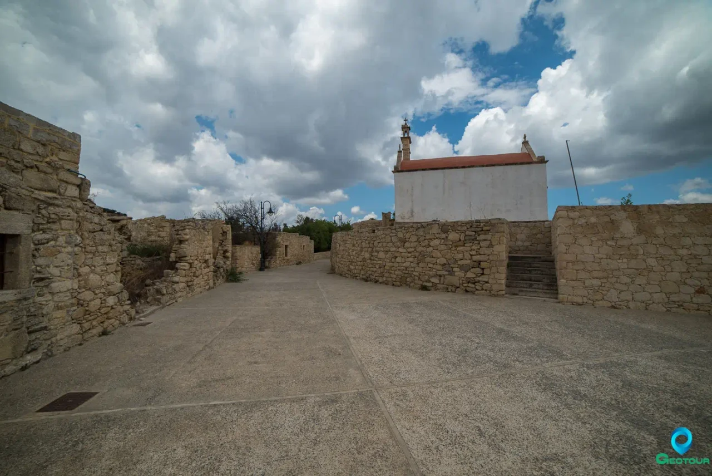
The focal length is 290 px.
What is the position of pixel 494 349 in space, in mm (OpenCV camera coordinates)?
(1921, 1546, 3988)

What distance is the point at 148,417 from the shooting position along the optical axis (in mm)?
2396

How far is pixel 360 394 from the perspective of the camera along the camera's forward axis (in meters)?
2.78

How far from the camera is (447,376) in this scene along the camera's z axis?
3.15 metres

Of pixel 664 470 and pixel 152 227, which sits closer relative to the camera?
pixel 664 470

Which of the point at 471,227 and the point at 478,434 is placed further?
the point at 471,227

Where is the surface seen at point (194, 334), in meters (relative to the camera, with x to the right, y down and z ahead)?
(-2.67, 1.59, 4.73)

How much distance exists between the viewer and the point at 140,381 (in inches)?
120

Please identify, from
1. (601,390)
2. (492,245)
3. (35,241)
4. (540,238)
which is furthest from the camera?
(540,238)

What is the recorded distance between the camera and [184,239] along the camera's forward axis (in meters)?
8.10

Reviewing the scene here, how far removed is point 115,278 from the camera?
4906 millimetres

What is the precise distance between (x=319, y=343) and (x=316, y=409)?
69.2 inches

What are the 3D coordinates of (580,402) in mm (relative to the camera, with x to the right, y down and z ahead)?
(2062, 1508, 2637)

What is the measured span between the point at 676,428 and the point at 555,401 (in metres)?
0.78

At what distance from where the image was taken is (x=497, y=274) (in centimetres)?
802

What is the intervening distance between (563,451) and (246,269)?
1607cm

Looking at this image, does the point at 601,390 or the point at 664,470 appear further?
the point at 601,390

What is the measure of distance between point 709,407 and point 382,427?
296 centimetres

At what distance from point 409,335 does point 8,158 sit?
562cm

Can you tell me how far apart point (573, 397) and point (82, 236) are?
6503 mm

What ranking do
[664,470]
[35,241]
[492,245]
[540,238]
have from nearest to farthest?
[664,470] < [35,241] < [492,245] < [540,238]

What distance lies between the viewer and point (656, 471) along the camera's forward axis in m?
1.86

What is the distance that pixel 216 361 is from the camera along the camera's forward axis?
3.58 metres
